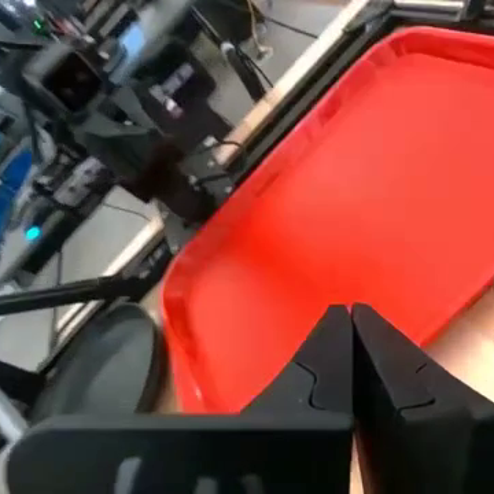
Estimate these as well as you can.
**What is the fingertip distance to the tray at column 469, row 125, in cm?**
33.9 cm

